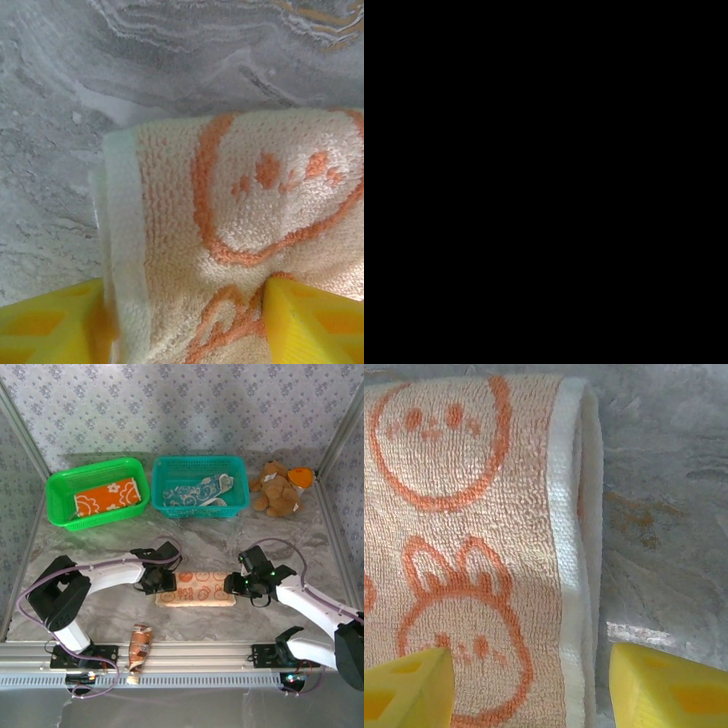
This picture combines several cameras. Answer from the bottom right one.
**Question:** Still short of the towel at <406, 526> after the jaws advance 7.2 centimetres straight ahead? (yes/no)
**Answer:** no

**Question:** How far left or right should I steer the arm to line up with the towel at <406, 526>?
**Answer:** 3.9 centimetres to the left

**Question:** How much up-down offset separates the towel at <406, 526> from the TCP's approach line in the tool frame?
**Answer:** 1.6 centimetres up

